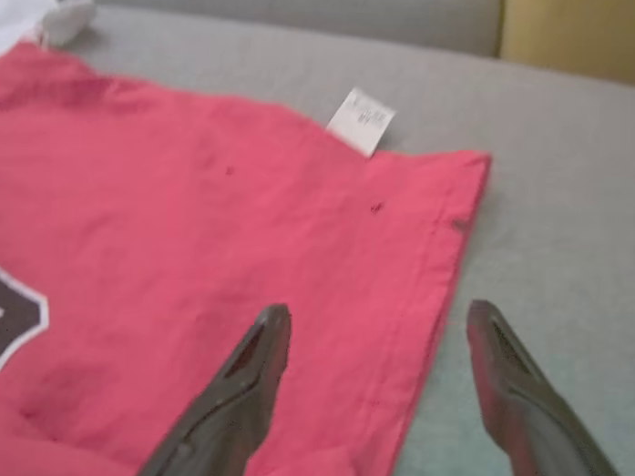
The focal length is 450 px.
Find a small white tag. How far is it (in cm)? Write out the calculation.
Position in the image: (360, 120)
Opposite edges: (339, 107), (382, 134)
Span in the image = sqrt((382 - 339)^2 + (134 - 107)^2) = 51 px
True span ≈ 2.6 cm
Distance from the camera = focal length * true span / span in the image = 450 * 2.6 / 51 = 22.9 cm
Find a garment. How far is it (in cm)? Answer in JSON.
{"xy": [56, 216], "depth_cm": 19.6}
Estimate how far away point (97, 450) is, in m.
0.144
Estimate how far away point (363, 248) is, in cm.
19.4
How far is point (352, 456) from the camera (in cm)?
14.7
